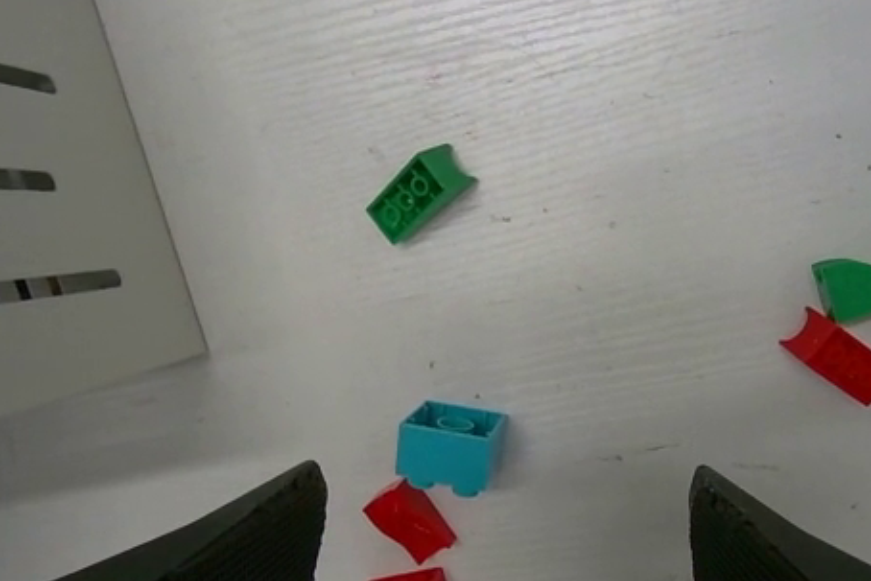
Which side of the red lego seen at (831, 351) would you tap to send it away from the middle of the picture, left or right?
Left

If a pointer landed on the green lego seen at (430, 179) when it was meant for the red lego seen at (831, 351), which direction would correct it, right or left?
Right

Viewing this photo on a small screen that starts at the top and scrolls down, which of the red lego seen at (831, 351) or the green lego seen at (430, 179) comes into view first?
The green lego

